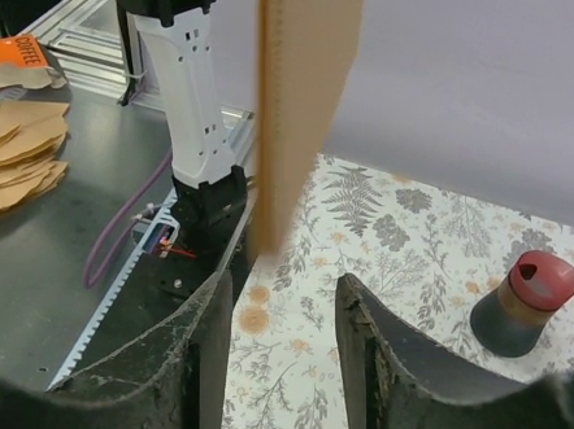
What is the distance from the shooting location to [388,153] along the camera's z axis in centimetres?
92.2

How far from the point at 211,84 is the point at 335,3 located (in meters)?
0.430

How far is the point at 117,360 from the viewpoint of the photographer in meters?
0.087

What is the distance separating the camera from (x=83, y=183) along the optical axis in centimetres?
78.1

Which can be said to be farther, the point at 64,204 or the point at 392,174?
the point at 392,174

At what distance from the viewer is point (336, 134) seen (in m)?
0.924

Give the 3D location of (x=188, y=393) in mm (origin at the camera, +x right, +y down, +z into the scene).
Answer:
(-16, 30, 84)

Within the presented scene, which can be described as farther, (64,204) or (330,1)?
(64,204)

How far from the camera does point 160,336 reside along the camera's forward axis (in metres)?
0.097

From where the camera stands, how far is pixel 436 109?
0.835 meters

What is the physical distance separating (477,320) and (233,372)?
331mm

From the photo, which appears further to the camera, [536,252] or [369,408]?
[536,252]

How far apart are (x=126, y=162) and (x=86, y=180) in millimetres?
70

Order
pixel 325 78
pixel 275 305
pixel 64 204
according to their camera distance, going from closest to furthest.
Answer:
pixel 325 78, pixel 275 305, pixel 64 204

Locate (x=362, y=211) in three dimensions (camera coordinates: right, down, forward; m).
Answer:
(0.121, -0.004, 0.811)

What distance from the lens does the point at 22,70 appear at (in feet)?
2.919

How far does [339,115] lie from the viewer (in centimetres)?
89.6

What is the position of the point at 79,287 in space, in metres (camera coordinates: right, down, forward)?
(-0.270, 0.095, 0.660)

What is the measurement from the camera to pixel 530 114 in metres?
0.795

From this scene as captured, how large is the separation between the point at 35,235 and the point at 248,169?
1.093 feet

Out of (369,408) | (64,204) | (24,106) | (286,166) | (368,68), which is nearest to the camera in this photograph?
(369,408)

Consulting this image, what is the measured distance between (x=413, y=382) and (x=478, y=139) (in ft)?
2.787

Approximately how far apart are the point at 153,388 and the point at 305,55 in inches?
2.97
